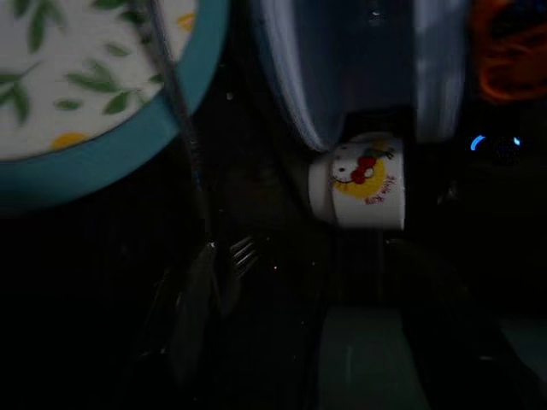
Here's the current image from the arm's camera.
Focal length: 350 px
How far off is the spot at pixel <298, 100> from whoever took this picture? Reply in plain English. Around 20.0 cm.
Next: the spot at pixel <390, 149> or the spot at pixel <532, 86>, which is closer to the camera? Reply in plain English. It looks like the spot at pixel <532, 86> is nearer.
How far is the spot at pixel <420, 55> from where the picture was taken? Reply in plain English. 21.0 cm from the camera.
What is the depth value of the spot at pixel <179, 337>? Reply in plain English. The camera is 7.1 cm from the spot at pixel <179, 337>.
Can you tell how far the spot at pixel <453, 15> is from the camera? Reply in plain English. About 19.2 cm from the camera.
